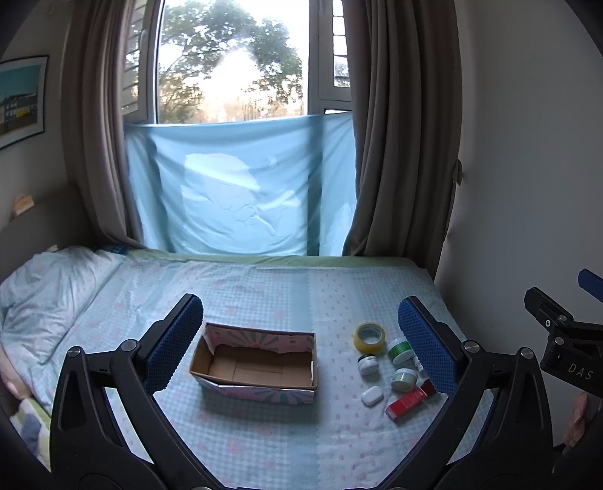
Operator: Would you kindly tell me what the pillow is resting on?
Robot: The pillow is resting on the bed.
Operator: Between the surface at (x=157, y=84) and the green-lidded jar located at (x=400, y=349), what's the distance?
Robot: Roughly 163.3 centimeters
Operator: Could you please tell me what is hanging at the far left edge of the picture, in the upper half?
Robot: A framed picture.
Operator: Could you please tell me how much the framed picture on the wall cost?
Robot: Sorry, the photo can't show that.
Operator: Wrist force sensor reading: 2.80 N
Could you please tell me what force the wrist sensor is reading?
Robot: 2.80 N.
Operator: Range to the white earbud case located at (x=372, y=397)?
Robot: Roughly 47.3 centimeters
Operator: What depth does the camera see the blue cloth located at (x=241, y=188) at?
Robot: Roughly 119.3 centimeters
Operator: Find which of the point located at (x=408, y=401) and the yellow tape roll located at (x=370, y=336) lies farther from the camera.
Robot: The yellow tape roll
